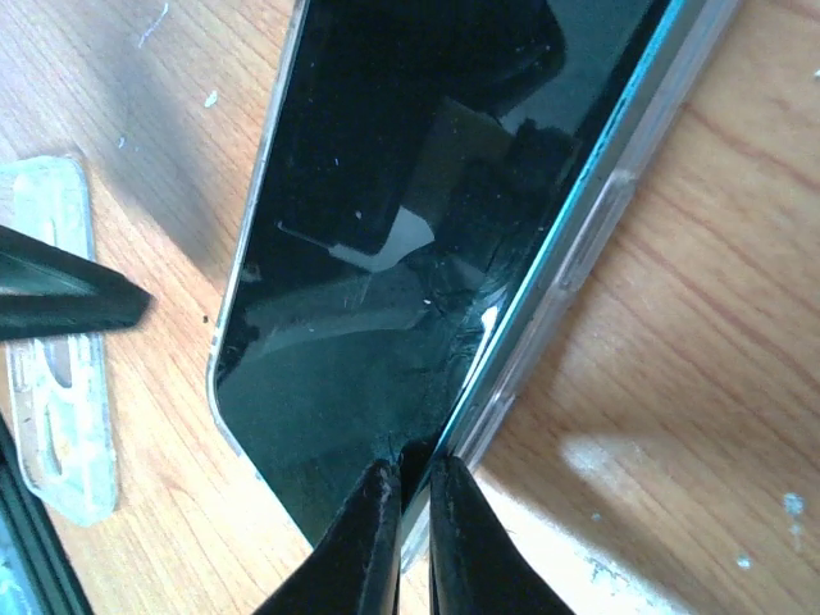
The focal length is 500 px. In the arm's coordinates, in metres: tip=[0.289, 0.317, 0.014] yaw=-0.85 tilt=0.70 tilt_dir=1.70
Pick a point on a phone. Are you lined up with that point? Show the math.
Phone: pixel (456, 147)
Spot straight below the gripper: (417, 475)
Error right in the picture ≈ 0.008 m
Error up in the picture ≈ 0.059 m
Picture right, in the arm's axes = (cos(yaw), sin(yaw)) = (cos(-0.85), sin(-0.85)) = (0.660, -0.751)
Picture up, in the arm's axes = (-sin(yaw), cos(yaw)) = (0.751, 0.660)
Move = error right · picture right + error up · picture up = 0.008 · (0.660, -0.751) + 0.059 · (0.751, 0.660) = (0.050, 0.033) m
Goal = tip + move = (0.289, 0.317) + (0.050, 0.033) = (0.339, 0.350) m
Length of the move = √(0.050² + 0.033²) = 0.060 m
Lined up (within 0.02 m)? 0.060 ≥ 0.02, so no
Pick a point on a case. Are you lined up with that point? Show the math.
Case: pixel (689, 28)
Spot straight below the gripper: (417, 475)
Error right in the picture ≈ 0.042 m
Error up in the picture ≈ 0.072 m
Picture right, in the arm's axes = (cos(yaw), sin(yaw)) = (cos(-0.85), sin(-0.85)) = (0.660, -0.751)
Picture up, in the arm's axes = (-sin(yaw), cos(yaw)) = (0.751, 0.660)
Move = error right · picture right + error up · picture up = 0.042 · (0.660, -0.751) + 0.072 · (0.751, 0.660) = (0.082, 0.016) m
Goal = tip + move = (0.289, 0.317) + (0.082, 0.016) = (0.371, 0.333) m
Length of the move = √(0.082² + 0.016²) = 0.084 m
Lined up (within 0.02 m)? 0.084 ≥ 0.02, so no
